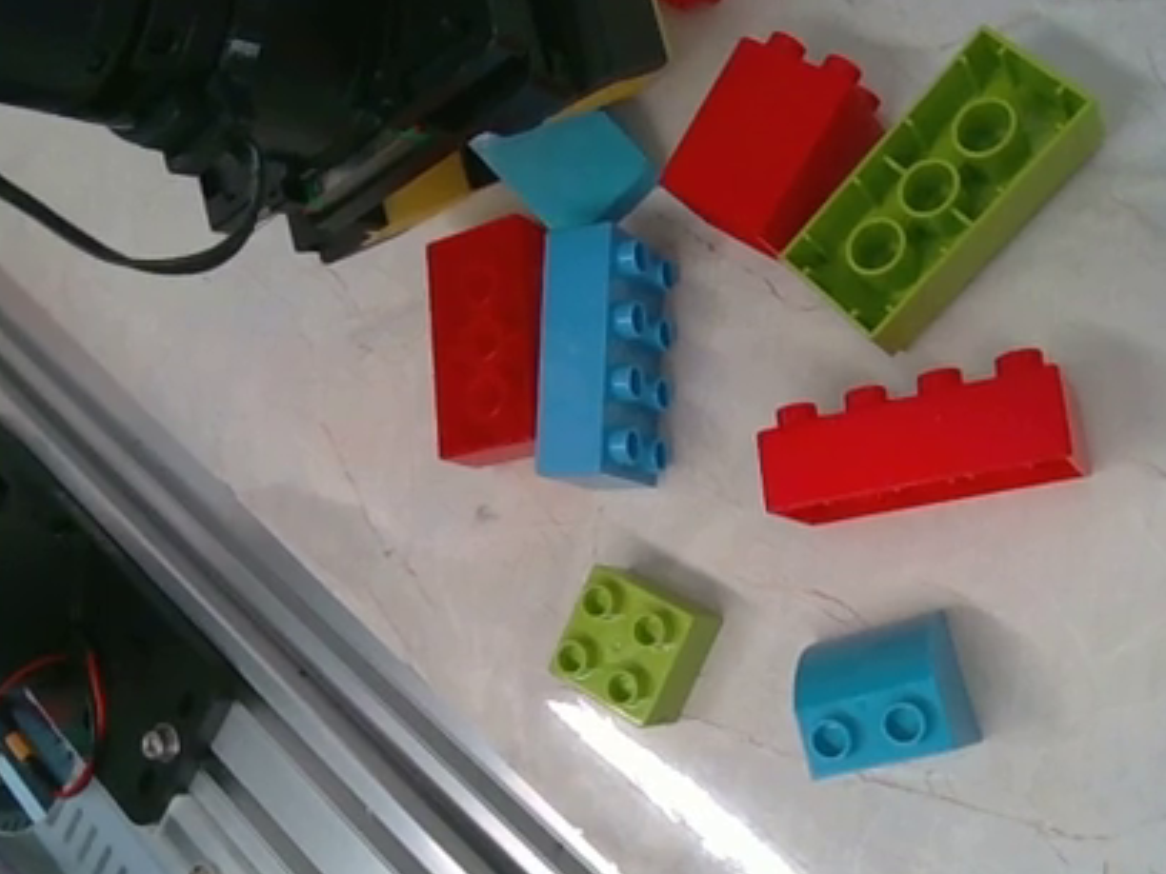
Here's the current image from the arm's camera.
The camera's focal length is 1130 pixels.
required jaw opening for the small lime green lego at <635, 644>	3.4 cm.
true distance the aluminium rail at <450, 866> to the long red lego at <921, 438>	18.4 cm.
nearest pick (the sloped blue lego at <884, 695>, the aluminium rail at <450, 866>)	The sloped blue lego.
